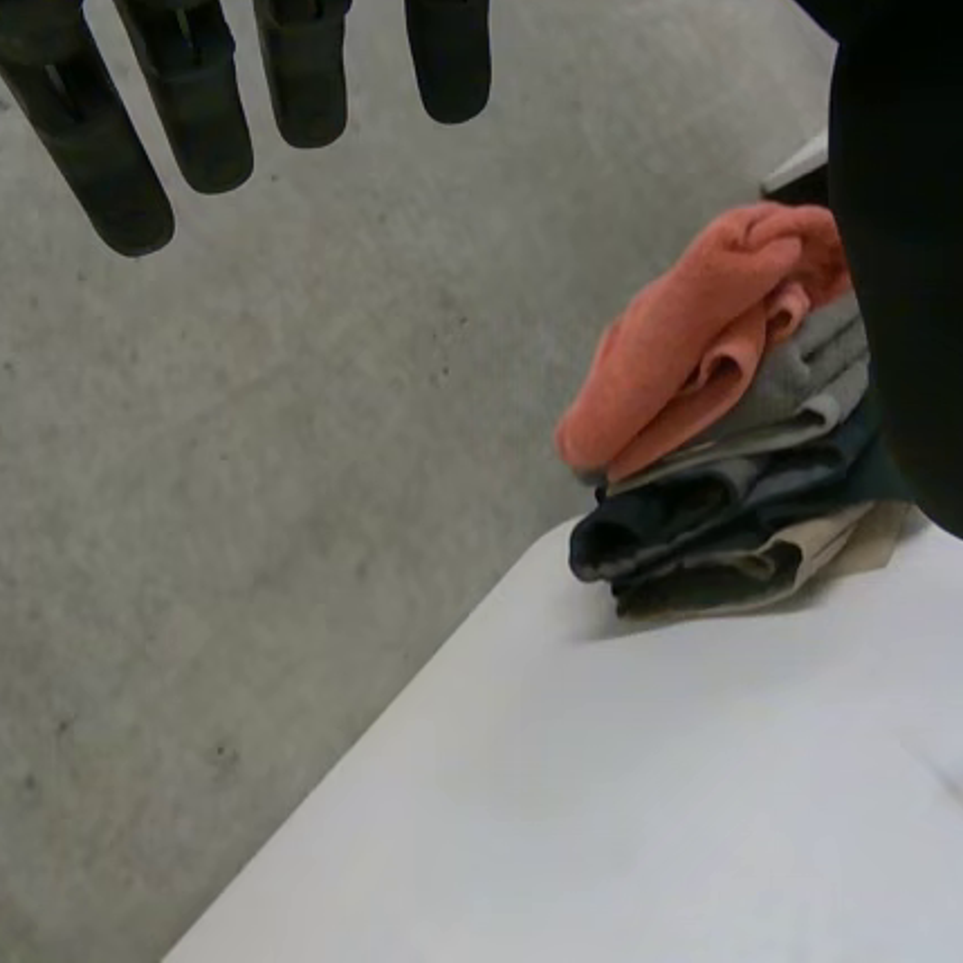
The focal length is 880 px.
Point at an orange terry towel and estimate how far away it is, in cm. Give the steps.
Location: (681, 355)
Endpoints: (647, 286), (746, 384)
Apparent span = sqrt((746 - 647)**2 + (384 - 286)**2) = 139 px
Actual span ~ 8.8 cm
Depth = focal length * actual span / apparent span = 880 * 8.8 / 139 = 55.7 cm
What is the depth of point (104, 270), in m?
0.718
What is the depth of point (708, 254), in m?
0.504
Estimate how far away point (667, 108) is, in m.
1.488
